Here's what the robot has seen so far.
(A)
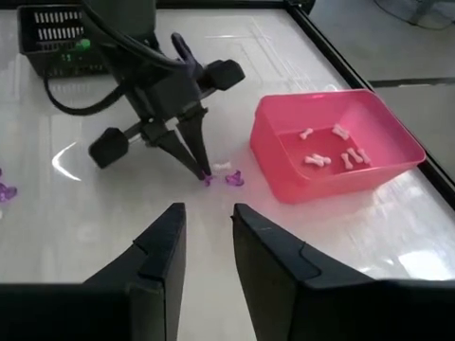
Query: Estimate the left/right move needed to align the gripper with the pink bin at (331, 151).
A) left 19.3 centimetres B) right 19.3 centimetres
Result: B)
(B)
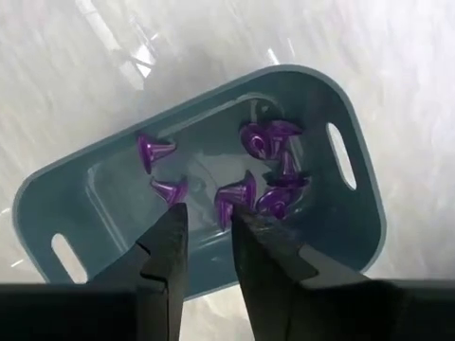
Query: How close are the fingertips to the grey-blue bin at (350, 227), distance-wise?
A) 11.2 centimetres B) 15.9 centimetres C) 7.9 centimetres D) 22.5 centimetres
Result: C)
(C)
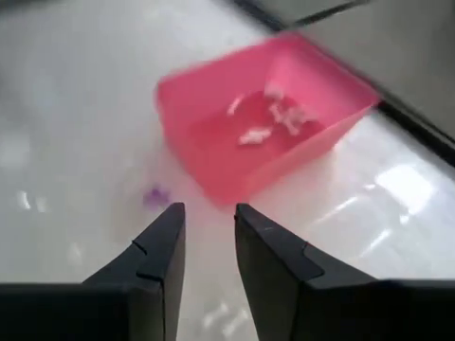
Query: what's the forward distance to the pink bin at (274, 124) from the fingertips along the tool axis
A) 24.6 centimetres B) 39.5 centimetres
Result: A)
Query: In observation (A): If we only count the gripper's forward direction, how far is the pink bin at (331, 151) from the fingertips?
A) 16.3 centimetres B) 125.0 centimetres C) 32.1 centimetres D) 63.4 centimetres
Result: C)
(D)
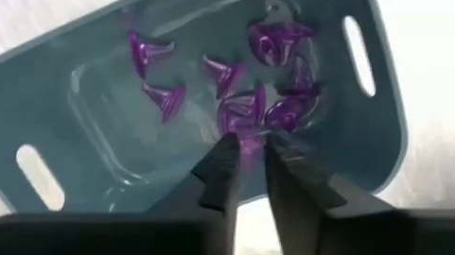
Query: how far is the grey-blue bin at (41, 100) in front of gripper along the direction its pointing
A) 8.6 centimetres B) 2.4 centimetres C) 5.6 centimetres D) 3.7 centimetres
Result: D)
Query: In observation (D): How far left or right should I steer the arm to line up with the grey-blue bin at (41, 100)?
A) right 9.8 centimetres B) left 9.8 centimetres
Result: B)
